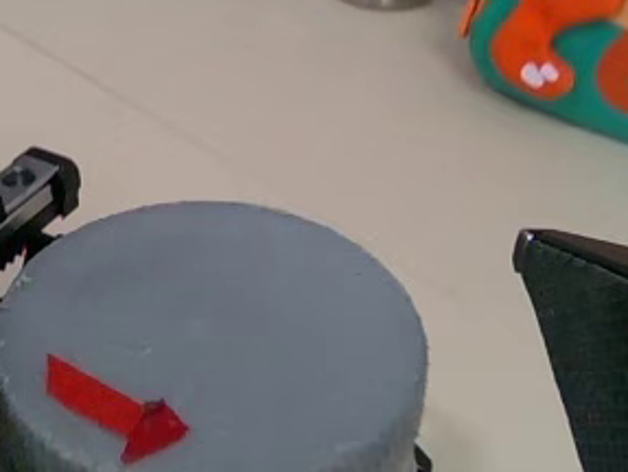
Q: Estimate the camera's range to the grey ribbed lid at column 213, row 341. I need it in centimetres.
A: Approx. 10.2cm.
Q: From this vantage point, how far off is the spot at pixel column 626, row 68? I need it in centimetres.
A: Approx. 46.3cm.
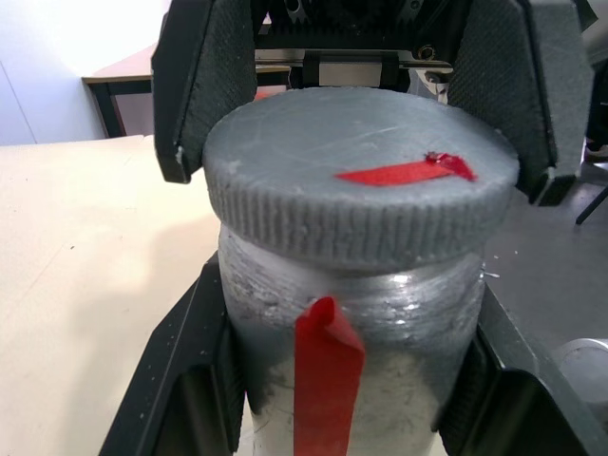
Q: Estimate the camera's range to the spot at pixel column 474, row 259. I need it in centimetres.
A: Approx. 5.7cm.
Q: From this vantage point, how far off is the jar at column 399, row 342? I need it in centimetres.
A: Approx. 5.4cm.
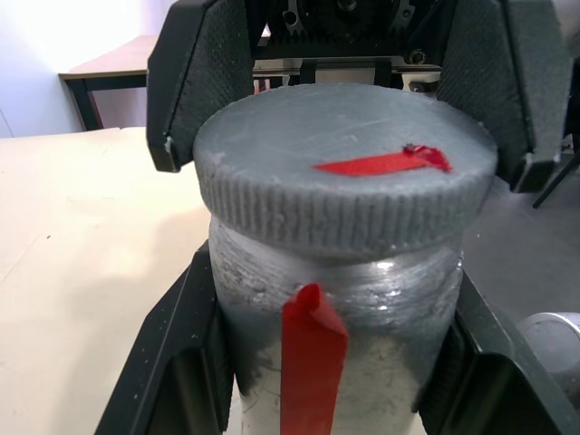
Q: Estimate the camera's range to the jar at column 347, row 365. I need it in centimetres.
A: Approx. 5.8cm.
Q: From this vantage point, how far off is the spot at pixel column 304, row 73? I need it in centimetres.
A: Approx. 11.4cm.
